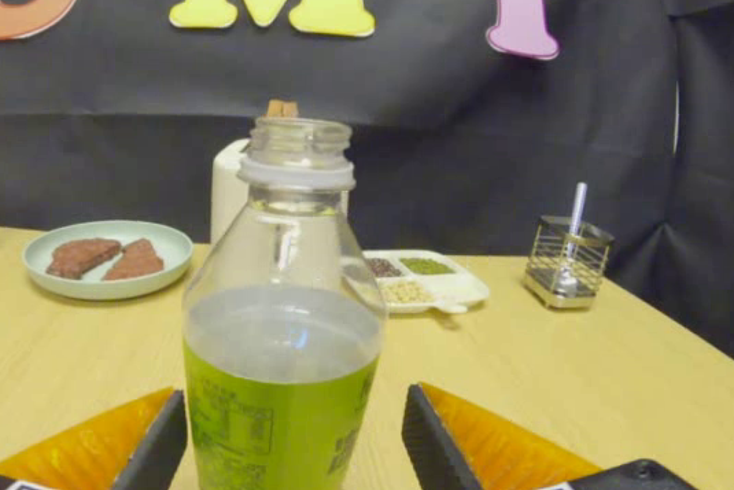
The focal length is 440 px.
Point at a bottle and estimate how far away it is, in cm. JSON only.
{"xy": [281, 304], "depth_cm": 11.5}
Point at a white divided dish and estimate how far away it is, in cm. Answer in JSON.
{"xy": [458, 290], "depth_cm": 48.2}
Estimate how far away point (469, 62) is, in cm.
65.8
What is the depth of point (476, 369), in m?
0.34
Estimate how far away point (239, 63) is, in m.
0.62
